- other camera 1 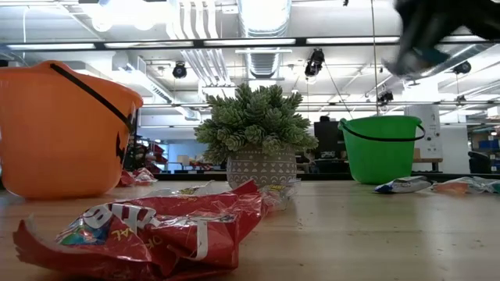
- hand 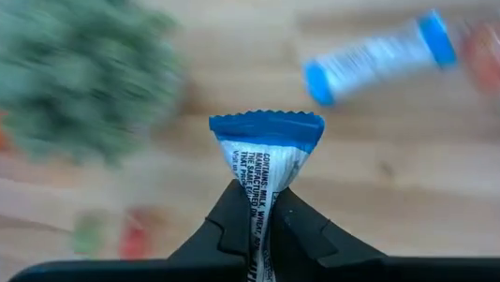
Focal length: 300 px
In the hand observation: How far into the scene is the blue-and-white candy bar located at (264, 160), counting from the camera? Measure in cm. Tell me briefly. 9 cm.
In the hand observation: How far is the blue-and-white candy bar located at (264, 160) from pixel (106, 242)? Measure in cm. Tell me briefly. Roughly 28 cm.
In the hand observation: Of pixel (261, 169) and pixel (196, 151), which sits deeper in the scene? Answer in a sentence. Pixel (196, 151) is deeper.
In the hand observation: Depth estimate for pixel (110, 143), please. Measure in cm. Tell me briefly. Approximately 20 cm.
